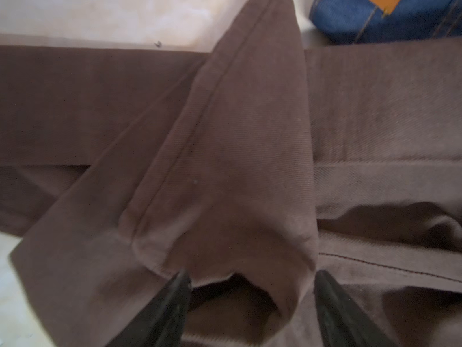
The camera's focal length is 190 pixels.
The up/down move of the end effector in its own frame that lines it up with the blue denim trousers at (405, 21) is 11.4 cm up.
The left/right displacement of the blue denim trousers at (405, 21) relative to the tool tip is 10.7 cm right.
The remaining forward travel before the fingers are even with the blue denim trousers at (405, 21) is 10.2 cm.
